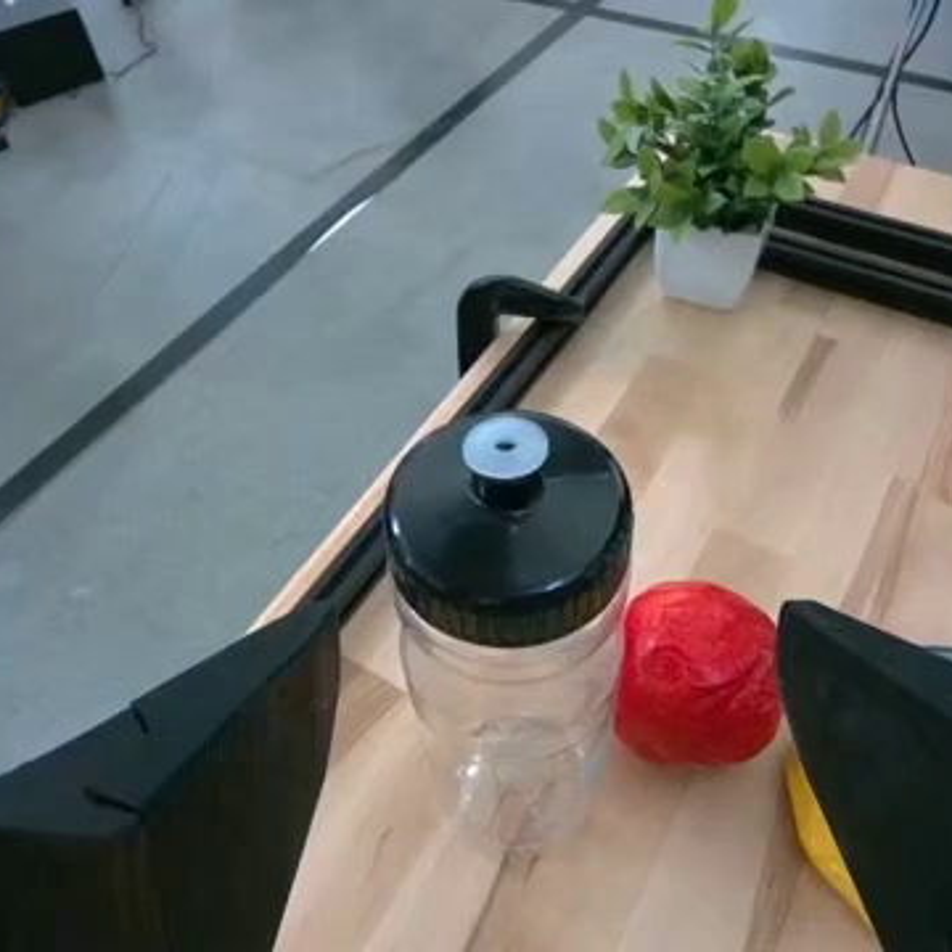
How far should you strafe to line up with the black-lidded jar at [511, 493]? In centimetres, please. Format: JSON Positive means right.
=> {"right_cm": -0.4}
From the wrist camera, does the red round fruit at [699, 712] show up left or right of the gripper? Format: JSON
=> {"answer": "right"}
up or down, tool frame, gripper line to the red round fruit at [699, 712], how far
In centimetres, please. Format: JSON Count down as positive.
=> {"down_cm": 14.5}
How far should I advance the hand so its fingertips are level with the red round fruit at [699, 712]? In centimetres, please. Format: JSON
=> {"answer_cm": 19.1}
